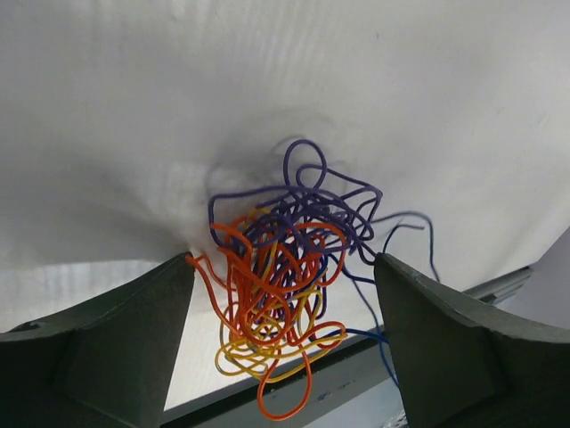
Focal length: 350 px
Which is closer to where the photo was taken from, point <179, 244> or point <123, 218>? Return JSON.
=> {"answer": "point <123, 218>"}
Of the two, point <175, 148> and point <301, 391>, which one is farther back? Return JSON.
=> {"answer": "point <301, 391>"}
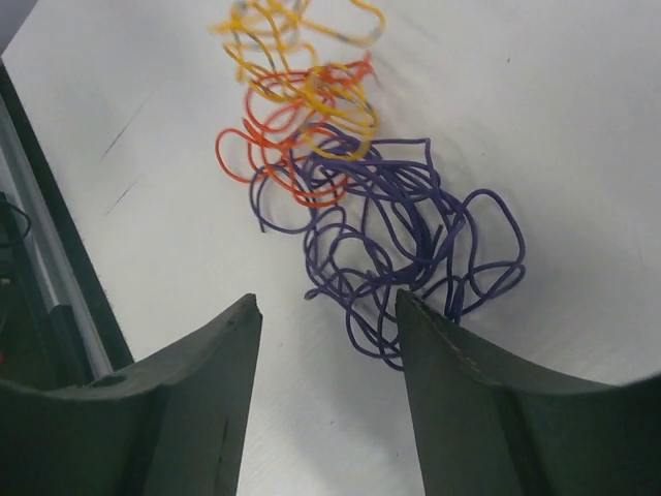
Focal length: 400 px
Which is closer to where the photo was taken from, point <277, 191> or point <420, 371>? Return JSON.
=> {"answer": "point <420, 371>"}
Of the two, point <538, 287> and point <472, 430>, which one is farther back? Return JSON.
=> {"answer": "point <538, 287>"}
